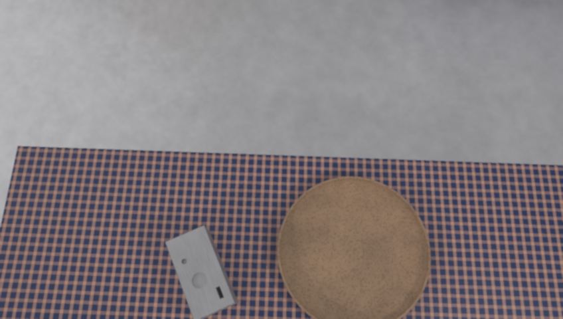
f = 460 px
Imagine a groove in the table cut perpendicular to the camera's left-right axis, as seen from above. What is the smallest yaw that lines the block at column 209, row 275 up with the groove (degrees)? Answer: 26°
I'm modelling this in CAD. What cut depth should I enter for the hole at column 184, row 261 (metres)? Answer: 0.009m
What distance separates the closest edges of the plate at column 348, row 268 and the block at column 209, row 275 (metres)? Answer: 0.073m
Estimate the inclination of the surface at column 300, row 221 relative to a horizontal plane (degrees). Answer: 17°
